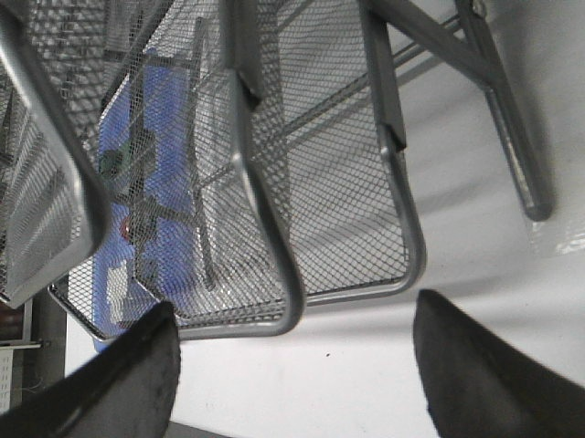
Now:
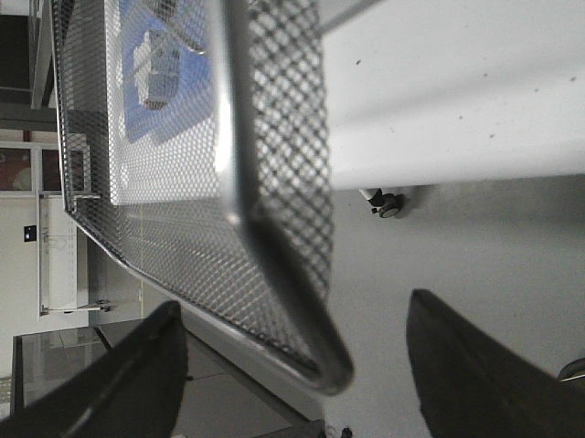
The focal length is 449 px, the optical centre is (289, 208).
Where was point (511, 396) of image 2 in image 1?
on the gripper
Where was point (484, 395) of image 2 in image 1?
on the gripper
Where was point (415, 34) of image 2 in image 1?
[365, 350]
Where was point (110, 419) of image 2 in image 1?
on the gripper
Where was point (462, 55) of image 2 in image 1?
[406, 383]
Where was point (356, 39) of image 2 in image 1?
[315, 333]
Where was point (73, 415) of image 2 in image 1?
on the gripper
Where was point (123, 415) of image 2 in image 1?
on the gripper
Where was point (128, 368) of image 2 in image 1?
on the gripper
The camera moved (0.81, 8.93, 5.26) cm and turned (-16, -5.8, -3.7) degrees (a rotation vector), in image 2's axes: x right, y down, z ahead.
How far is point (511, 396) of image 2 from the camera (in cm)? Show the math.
Same point in image 1: it moves with the camera, so can't triangulate
Depth by eye ≈ 6.8 cm
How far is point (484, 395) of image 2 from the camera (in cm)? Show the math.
Same point in image 1: it moves with the camera, so can't triangulate
Depth by eye ≈ 7.4 cm
